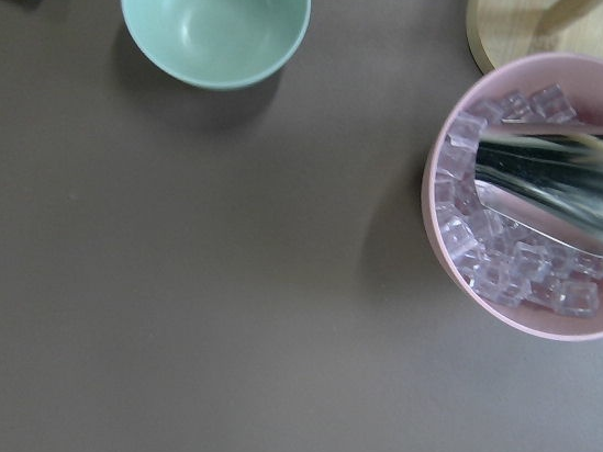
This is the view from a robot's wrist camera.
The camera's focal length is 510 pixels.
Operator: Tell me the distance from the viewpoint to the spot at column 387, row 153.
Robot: around 42.6 cm
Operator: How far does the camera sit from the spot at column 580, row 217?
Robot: around 34.0 cm
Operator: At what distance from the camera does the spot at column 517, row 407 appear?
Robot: around 42.0 cm
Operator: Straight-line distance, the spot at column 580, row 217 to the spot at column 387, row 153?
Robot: around 15.6 cm
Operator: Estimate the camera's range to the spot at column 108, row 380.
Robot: around 39.6 cm
